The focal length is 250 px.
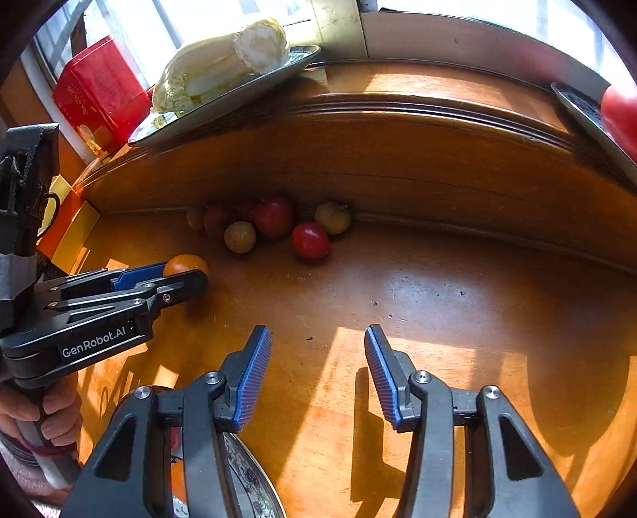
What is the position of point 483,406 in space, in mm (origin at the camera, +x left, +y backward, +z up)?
(-55, -59, -47)

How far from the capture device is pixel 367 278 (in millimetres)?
161

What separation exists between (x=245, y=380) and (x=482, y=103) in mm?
170

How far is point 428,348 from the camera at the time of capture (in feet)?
0.422

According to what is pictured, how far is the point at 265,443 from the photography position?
0.393 feet

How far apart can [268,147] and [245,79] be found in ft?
0.174

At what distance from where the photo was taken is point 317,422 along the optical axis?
0.400ft

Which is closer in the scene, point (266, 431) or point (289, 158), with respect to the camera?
point (266, 431)

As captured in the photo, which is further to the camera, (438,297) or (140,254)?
(140,254)

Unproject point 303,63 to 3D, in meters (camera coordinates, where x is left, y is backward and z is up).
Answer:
(0.010, -0.116, 0.129)

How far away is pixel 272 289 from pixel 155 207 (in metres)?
0.233

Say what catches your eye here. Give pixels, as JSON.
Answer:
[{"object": "patterned plate", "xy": [246, 478]}]

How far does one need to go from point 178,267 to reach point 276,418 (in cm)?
12.2

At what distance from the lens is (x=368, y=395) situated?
12.4 cm

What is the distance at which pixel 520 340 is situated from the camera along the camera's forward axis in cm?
11.2

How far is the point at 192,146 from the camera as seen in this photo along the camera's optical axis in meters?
0.162

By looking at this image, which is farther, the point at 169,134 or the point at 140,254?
the point at 140,254

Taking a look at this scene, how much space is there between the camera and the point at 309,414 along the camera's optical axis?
0.125 metres
